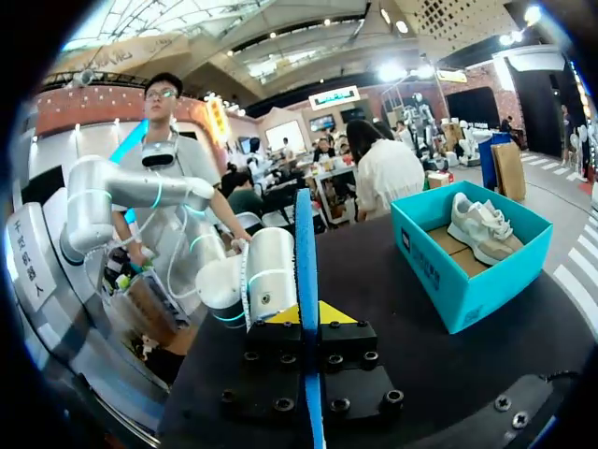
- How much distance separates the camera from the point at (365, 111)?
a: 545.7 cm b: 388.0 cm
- a
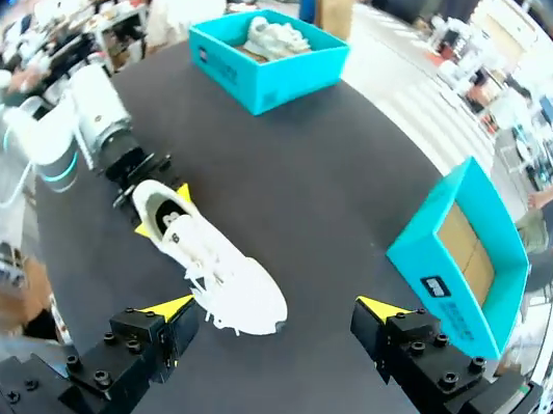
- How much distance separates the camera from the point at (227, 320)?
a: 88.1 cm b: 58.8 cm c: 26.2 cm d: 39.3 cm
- c
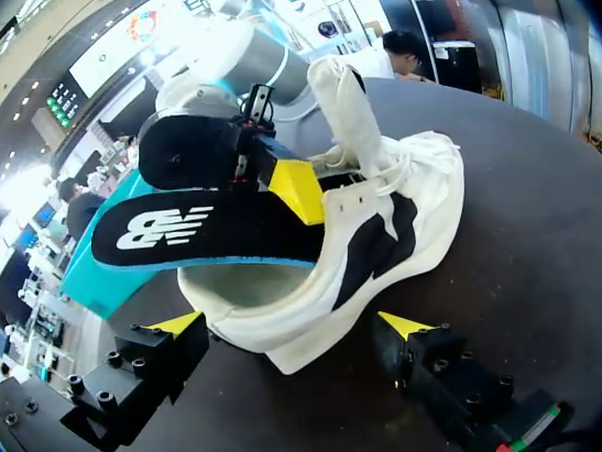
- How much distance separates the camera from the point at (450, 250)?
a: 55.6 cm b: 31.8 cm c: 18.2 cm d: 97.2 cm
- c
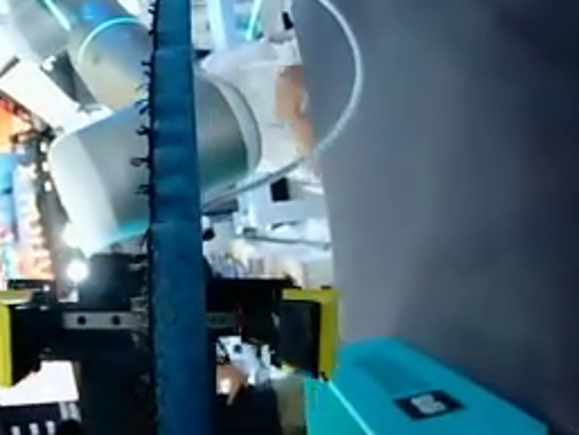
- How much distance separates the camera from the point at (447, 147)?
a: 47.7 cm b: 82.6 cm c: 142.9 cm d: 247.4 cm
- a
